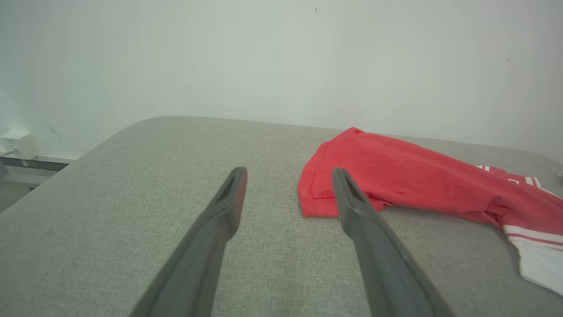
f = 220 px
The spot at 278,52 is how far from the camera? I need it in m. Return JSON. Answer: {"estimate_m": 0.573}
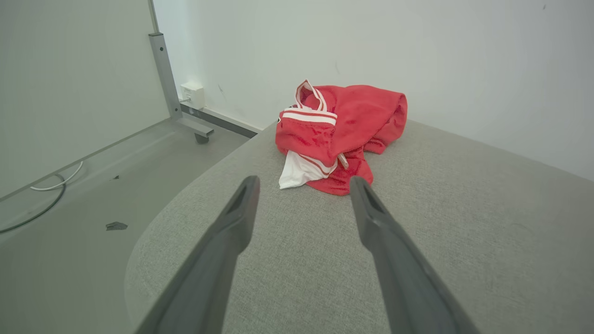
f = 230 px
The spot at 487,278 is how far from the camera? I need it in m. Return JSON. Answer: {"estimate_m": 0.205}
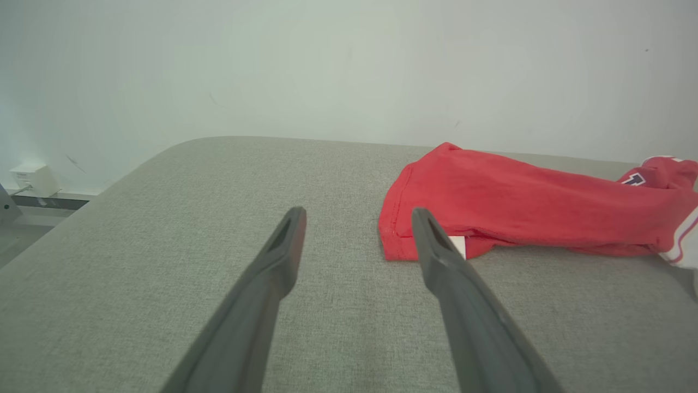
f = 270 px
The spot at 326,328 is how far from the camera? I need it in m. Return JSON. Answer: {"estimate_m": 0.190}
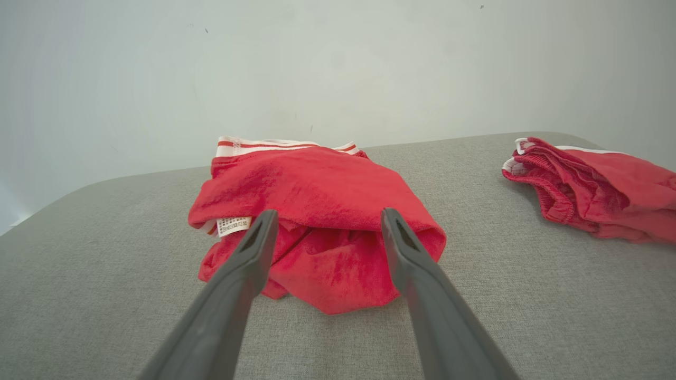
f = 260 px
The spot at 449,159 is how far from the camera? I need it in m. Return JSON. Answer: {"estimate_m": 0.368}
